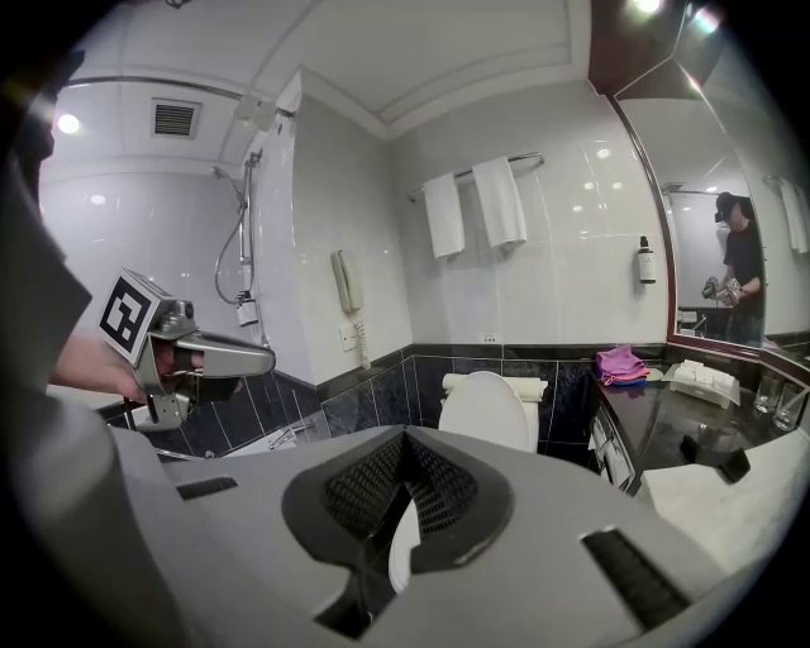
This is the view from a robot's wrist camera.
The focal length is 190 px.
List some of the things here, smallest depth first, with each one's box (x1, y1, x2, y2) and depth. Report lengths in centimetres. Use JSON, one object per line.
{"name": "white towel", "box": [473, 157, 526, 248], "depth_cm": 56.9}
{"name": "beige wall telephone", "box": [332, 251, 371, 368], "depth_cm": 61.4}
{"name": "white toilet", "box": [389, 372, 539, 594], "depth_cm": 64.7}
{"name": "rolled white towel", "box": [442, 373, 548, 402], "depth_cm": 65.0}
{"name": "white towel", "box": [424, 173, 464, 258], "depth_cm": 69.1}

